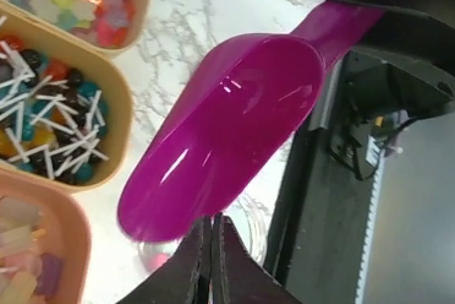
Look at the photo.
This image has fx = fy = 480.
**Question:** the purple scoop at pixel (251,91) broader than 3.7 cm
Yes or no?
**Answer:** Yes

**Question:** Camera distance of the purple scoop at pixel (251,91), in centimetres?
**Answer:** 24

